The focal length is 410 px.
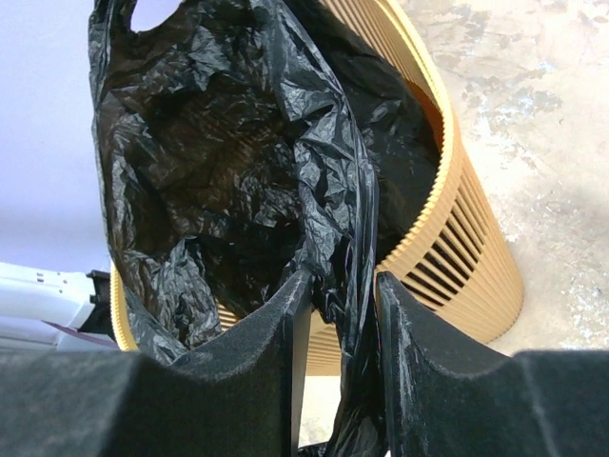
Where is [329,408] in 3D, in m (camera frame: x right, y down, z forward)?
(0.031, 0.215, 0.487)

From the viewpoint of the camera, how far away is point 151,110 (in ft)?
1.02

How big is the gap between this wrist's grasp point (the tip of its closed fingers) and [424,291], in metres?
0.08

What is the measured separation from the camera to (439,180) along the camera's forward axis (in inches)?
7.32

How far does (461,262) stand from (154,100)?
240mm

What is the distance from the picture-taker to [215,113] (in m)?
0.32

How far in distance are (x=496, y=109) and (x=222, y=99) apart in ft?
1.16

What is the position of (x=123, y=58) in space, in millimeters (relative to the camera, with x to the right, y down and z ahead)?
(-126, -119, 304)

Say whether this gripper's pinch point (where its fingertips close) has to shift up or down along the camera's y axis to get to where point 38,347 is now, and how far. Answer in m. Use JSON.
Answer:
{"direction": "down", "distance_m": 0.222}

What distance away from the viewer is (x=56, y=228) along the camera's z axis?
32.98 inches

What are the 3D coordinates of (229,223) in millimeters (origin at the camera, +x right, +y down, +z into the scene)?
(-54, -4, 314)

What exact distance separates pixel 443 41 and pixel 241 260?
0.48m

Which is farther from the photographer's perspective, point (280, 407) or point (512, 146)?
point (512, 146)

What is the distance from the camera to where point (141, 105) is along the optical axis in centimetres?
30.8

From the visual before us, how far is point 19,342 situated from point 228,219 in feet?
2.65

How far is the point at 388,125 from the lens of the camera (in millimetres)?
202

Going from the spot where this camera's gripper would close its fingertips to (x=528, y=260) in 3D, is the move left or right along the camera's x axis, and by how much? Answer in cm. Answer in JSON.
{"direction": "right", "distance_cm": 22.1}

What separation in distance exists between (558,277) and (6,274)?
0.64 metres

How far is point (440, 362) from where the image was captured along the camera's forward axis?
2.60 inches

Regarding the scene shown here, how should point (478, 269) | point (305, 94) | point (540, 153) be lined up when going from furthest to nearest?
1. point (540, 153)
2. point (478, 269)
3. point (305, 94)

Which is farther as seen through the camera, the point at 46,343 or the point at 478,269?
the point at 46,343

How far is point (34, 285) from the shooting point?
0.55 meters

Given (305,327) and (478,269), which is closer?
(305,327)

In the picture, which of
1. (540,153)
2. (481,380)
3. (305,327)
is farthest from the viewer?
(540,153)

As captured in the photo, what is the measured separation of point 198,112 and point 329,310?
23.3cm

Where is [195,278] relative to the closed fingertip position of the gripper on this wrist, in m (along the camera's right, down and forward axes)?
(-0.077, 0.001, 0.104)

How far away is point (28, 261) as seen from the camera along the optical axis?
0.84m
